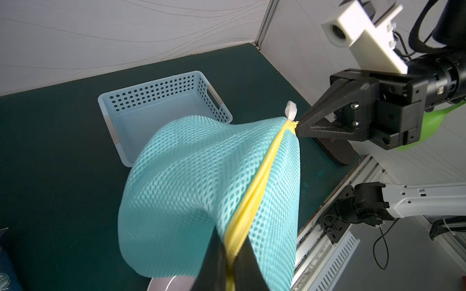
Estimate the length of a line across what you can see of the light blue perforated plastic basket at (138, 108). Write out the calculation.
Actual span ≈ 29.7 cm
Edge pixels: (110, 133), (213, 87)
Span in pixels = √((213 - 110)² + (133 - 87)²) = 113 px
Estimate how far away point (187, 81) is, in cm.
53.8
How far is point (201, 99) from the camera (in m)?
0.577
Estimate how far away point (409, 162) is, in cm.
58.3
